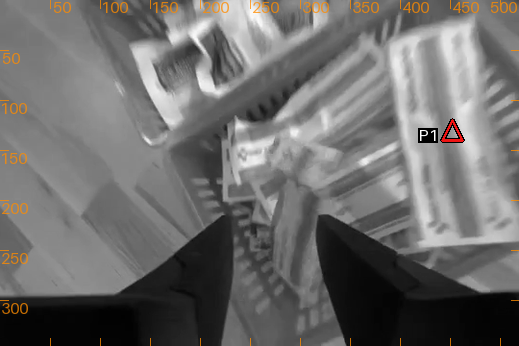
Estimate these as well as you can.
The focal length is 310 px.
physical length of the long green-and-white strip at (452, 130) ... 90 millimetres.
